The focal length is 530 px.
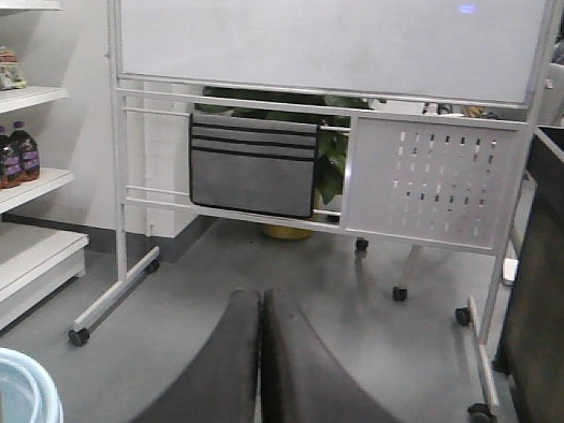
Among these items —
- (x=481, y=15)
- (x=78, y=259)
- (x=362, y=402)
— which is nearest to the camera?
(x=362, y=402)

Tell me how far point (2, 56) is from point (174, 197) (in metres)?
0.784

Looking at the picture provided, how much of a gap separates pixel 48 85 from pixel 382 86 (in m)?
1.403

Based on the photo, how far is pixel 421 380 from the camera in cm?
149.1

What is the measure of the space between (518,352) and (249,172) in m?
0.886

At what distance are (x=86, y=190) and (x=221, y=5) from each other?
1.097 metres

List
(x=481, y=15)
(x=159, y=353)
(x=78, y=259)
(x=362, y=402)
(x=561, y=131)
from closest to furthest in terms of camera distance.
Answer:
(x=362, y=402) → (x=481, y=15) → (x=561, y=131) → (x=159, y=353) → (x=78, y=259)

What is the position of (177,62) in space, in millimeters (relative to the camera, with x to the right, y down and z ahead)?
(-312, -445, 1567)

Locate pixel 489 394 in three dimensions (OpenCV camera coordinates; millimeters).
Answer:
(529, 469, 1407)

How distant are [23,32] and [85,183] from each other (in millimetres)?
630

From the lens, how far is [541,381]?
1.290 metres

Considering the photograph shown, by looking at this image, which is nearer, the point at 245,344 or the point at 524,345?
the point at 245,344

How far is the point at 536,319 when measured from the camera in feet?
4.538

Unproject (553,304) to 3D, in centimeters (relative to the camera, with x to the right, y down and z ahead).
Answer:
(63.4, 21.7, 128.4)

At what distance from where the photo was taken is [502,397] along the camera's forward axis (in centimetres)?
146.9

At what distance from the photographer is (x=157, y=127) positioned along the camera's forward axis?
202.8 centimetres

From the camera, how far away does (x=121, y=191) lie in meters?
1.771

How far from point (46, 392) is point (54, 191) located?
211.6cm

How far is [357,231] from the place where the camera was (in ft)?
4.943

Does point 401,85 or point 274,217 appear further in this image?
point 274,217

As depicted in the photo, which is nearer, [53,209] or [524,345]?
[524,345]

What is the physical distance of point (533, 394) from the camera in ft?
4.356

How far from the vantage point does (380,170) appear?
144.3 centimetres
